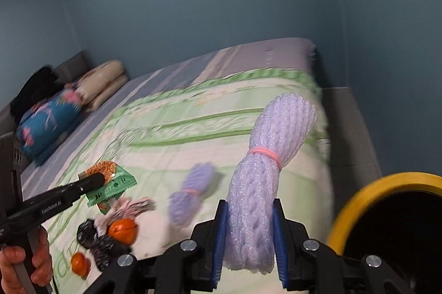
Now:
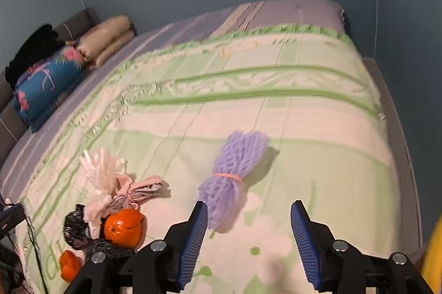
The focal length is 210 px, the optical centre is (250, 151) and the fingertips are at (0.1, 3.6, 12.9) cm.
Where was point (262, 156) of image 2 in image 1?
[212, 178]
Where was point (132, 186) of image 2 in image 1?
[129, 204]
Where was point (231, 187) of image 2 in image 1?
[191, 198]
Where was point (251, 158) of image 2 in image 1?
[204, 179]
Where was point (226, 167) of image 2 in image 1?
[188, 186]
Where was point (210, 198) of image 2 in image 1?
[173, 203]
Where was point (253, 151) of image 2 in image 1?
[206, 175]
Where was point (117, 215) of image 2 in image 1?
[119, 222]
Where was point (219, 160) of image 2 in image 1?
[185, 182]
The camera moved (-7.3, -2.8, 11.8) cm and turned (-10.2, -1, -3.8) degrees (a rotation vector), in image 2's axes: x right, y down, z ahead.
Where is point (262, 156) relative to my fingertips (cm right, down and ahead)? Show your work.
Same point in image 1: (212, 178)
Lens distortion: small
Without the rotation = (212, 178) rotated by (10.2, 1, 3.8) degrees = (216, 138)
Parallax in x = 216 - 262 = -46 px
Pixels from centre = 216 - 250 = -34 px
Depth = (focal length * move right - pixels from centre * move ahead) / parallax = (210 * (-7.3) - (-34) * 11.8) / (-46) = (-1533 - (-401.2)) / (-46) = -1131.8 / (-46) = 24.6 cm
Right of the camera = (x - centre x) * depth / focal length = (262 - 250) * 24.6 / 210 = 1.4 cm
Down from the camera = (y - centre y) * depth / focal length = (156 - 151) * 24.6 / 210 = 0.6 cm
From the fingertips = (right, down, depth) - fingertips = (1.4, 0.6, 24.6) - (0.1, 3.6, 12.9) = (1.3, -3.0, 11.7) cm
Is that point where the fingertips would close? no
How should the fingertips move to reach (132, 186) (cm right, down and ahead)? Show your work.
Same point in image 1: (129, 204)
Lens distortion: too large to triangulate
Estimated depth ~ 27.5 cm
Right of the camera ~ -17.6 cm
Down from the camera ~ 5.2 cm
From the fingertips = (right, down, depth) - fingertips = (-17.6, 5.2, 27.5) - (0.1, 3.6, 12.9) = (-17.7, 1.6, 14.6) cm
Is that point where the fingertips would close? no
